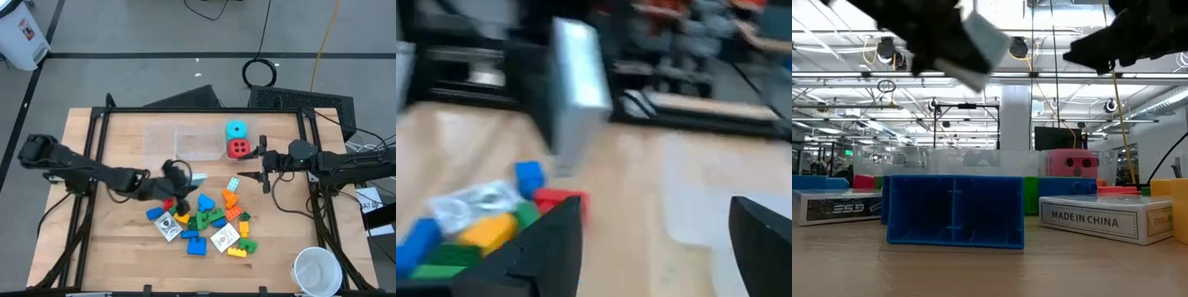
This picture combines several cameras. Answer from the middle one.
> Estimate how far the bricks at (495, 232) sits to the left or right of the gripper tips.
left by 14.4 cm
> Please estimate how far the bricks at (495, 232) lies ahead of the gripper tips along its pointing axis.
roughly 20.8 cm
